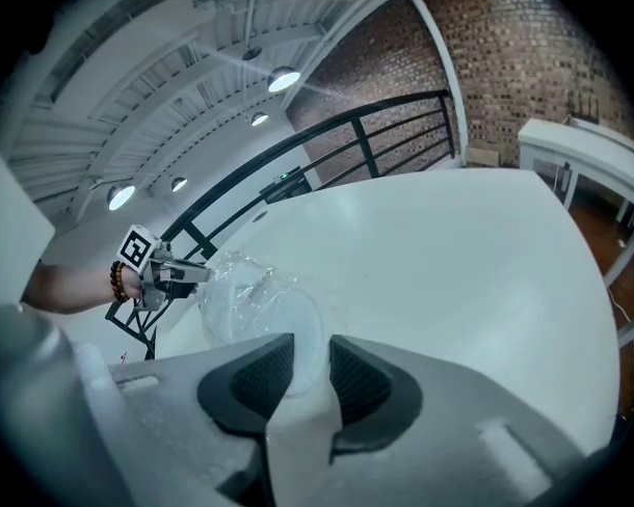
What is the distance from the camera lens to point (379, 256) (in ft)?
0.554

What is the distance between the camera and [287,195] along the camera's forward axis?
6.268 metres

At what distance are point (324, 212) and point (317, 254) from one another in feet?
0.390

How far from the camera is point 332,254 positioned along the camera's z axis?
0.210 m

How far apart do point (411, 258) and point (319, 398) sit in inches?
5.98

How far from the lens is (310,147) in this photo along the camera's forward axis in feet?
16.135

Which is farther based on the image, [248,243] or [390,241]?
[248,243]

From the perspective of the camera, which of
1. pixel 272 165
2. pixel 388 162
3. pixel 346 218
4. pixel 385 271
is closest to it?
pixel 385 271

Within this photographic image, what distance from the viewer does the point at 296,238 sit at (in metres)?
0.289

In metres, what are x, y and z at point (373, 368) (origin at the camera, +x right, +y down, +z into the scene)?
(0.028, 0.055, 0.063)

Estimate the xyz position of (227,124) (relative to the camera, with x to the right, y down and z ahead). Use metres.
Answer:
(-2.851, -4.189, 3.841)

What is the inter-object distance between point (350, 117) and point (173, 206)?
610.2 cm

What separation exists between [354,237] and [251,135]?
20.245ft

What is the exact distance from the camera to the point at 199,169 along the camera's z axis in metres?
4.113

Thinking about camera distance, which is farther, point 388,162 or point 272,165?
point 272,165

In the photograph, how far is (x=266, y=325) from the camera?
0.166 m

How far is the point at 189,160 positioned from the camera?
3.819 m
